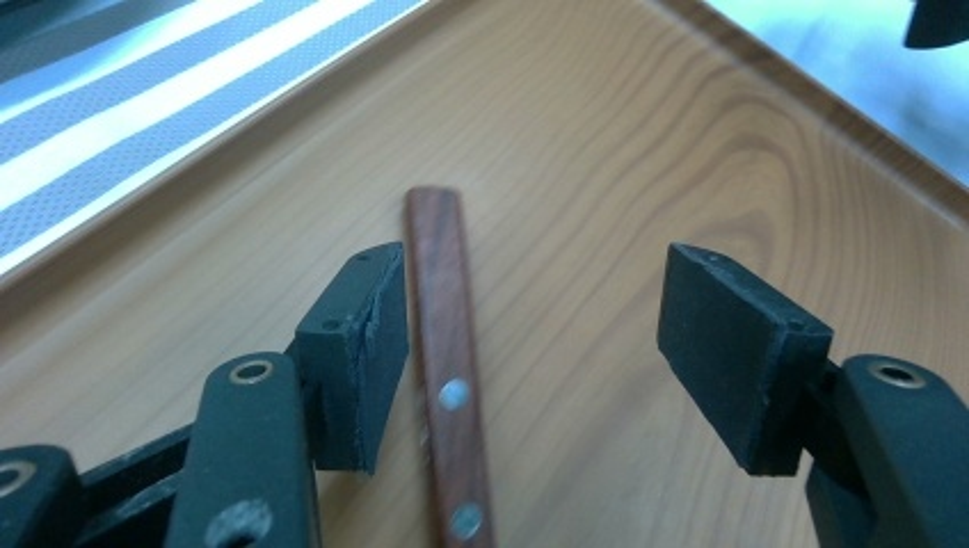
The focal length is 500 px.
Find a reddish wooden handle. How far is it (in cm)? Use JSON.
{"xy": [446, 343], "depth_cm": 12.9}
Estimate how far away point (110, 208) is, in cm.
11.7
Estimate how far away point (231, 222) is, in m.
0.13
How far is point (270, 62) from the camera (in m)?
0.17
